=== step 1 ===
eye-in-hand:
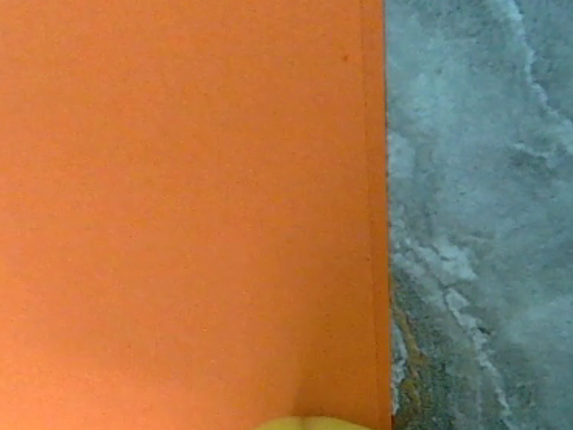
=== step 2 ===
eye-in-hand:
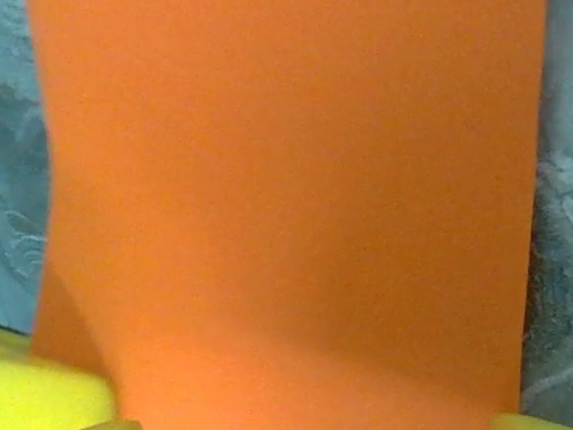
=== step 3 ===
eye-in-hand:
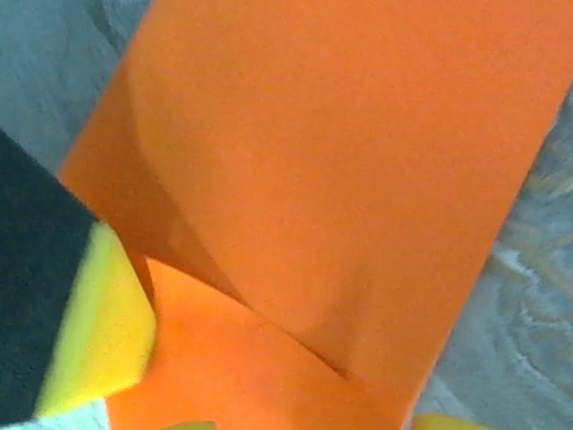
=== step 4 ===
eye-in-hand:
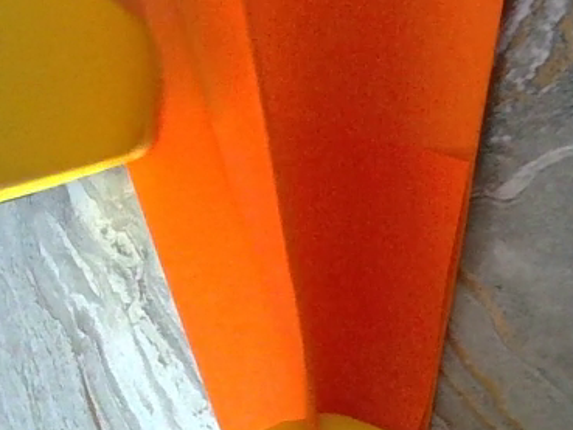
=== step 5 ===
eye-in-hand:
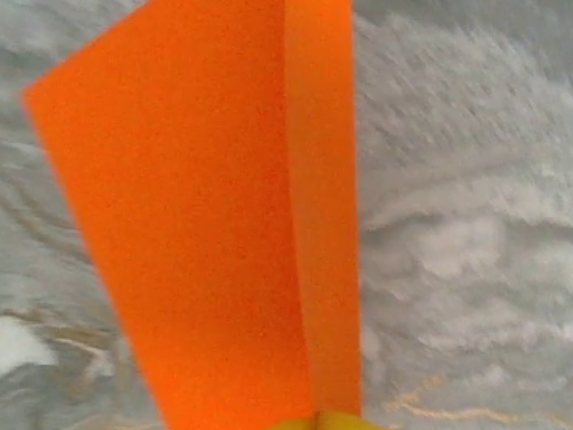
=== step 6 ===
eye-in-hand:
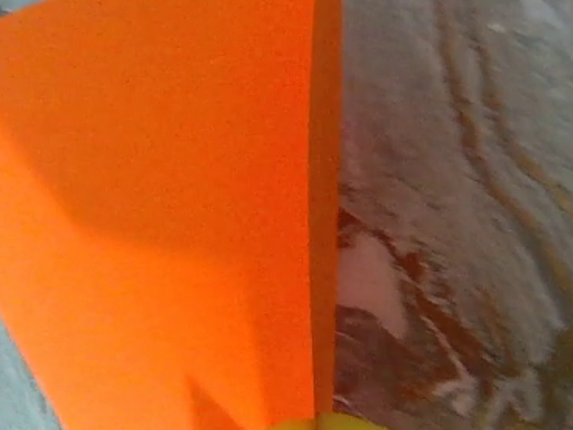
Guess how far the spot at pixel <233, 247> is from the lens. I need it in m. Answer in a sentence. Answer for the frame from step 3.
From where the picture was taken, the spot at pixel <233, 247> is about 0.137 m away.
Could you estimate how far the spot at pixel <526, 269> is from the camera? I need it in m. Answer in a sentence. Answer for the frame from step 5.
The spot at pixel <526, 269> has a depth from the camera of 0.166 m.
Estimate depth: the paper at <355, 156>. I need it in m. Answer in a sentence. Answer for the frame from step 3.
The range from the camera to the paper at <355, 156> is 0.130 m.
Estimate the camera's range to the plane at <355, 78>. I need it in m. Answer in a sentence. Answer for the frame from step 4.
The plane at <355, 78> sits 0.087 m from the camera.
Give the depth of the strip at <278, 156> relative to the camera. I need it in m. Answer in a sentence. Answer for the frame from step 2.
Relative to the camera, the strip at <278, 156> sits at a depth of 0.114 m.
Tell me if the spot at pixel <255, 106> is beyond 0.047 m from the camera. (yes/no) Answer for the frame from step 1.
Yes
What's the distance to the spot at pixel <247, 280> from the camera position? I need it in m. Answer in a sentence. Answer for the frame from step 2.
From where the picture was taken, the spot at pixel <247, 280> is about 0.120 m away.
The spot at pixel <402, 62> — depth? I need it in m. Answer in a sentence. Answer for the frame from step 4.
The distance from the camera to the spot at pixel <402, 62> is 0.082 m.
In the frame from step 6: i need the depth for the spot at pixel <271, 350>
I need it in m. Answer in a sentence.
The camera's distance to the spot at pixel <271, 350> comes out to 0.128 m.
